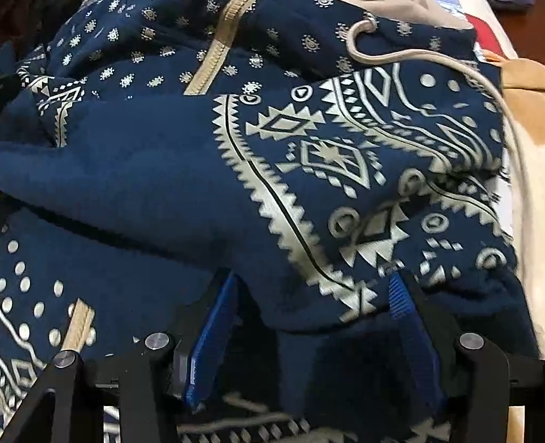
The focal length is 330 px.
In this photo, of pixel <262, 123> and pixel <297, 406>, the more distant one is pixel <262, 123>.
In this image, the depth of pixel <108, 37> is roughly 7.8in.
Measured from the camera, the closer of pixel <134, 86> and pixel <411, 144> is pixel <411, 144>.
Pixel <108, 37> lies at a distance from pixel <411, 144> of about 8.7in.
